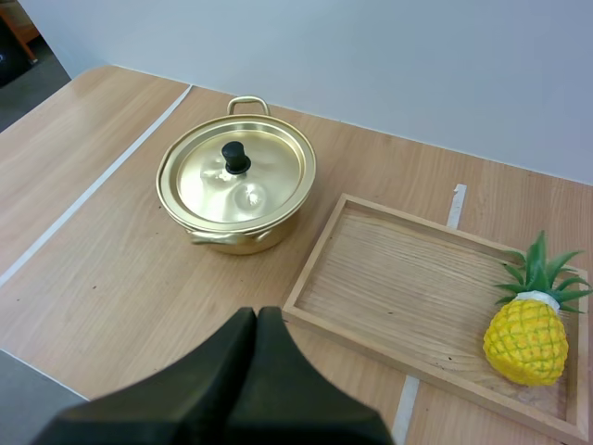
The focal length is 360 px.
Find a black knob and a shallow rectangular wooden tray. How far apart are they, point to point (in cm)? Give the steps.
Black knob: at (235, 158), depth ≈ 35.9 cm
Shallow rectangular wooden tray: at (399, 288), depth ≈ 36.6 cm
Difference in the image plane ≈ 21.2 cm
Depth difference = 36.6 − 35.9 = 0.7 cm
Straight-line distance = √(difference in the image plane² + depth difference²) = √(21.2² + 0.7²) = 21.2 cm
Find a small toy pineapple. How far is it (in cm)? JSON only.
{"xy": [524, 337], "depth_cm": 27.6}
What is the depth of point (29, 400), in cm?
100.2
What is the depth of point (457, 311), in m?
0.35
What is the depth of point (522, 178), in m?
0.45
